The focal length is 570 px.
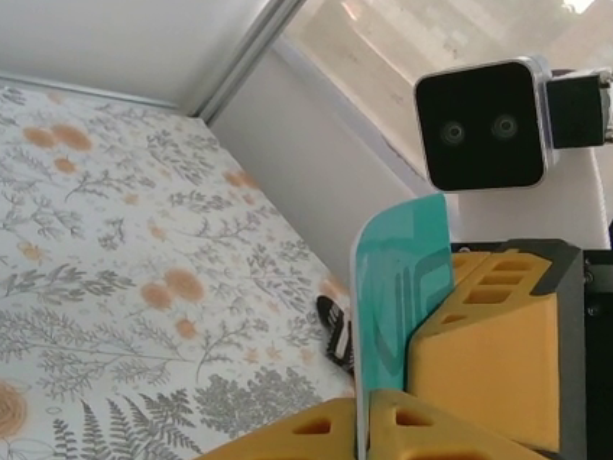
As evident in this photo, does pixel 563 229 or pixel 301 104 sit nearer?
pixel 563 229

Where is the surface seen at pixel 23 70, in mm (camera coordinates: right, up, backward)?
(-325, 185, -674)

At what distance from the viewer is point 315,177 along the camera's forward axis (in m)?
0.873

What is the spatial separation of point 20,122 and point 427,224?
1.793 ft

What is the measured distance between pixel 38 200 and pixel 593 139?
455 millimetres

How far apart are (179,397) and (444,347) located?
36.0cm

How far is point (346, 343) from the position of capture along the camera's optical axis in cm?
62.1

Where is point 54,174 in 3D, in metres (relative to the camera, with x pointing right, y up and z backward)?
(-0.231, 0.052, -0.540)

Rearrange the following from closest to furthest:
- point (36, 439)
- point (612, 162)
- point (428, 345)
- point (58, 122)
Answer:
point (428, 345) < point (36, 439) < point (58, 122) < point (612, 162)

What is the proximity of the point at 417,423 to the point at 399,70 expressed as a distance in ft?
2.539

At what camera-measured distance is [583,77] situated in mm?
172

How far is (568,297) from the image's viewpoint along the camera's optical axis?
0.441 ft

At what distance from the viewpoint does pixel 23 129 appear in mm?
559

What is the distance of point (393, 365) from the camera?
0.358ft

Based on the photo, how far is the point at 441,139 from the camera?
19.4 cm

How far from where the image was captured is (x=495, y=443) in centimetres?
7.2

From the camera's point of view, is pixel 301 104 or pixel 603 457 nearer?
pixel 603 457

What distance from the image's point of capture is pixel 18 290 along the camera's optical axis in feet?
1.374

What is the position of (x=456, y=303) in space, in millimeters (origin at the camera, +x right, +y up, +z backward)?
(35, -17, -131)

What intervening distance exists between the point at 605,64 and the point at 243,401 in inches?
22.37

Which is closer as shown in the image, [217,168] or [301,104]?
[217,168]

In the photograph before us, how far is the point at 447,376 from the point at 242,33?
0.806m

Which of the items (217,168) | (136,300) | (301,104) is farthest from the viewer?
(301,104)
